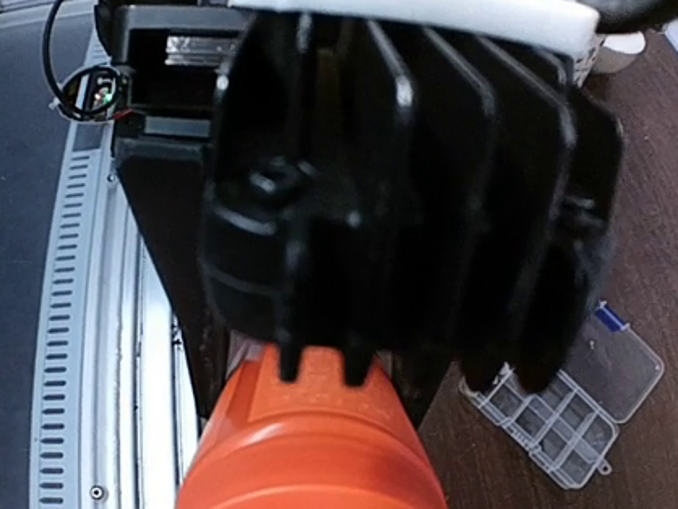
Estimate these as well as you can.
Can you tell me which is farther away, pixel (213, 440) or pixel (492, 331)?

Pixel (213, 440).

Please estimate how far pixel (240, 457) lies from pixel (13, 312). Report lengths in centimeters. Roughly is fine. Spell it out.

Forty centimetres.

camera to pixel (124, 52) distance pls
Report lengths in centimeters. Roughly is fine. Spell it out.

Eleven centimetres.

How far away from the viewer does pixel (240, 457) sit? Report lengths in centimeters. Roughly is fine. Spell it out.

Eight centimetres.

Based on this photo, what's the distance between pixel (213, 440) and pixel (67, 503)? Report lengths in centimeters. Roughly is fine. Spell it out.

Thirty-two centimetres.

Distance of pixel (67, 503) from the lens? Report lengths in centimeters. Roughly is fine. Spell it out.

Thirty-two centimetres.

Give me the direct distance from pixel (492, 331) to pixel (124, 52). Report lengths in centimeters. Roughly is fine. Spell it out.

Ten centimetres.

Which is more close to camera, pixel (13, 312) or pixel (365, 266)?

Pixel (365, 266).

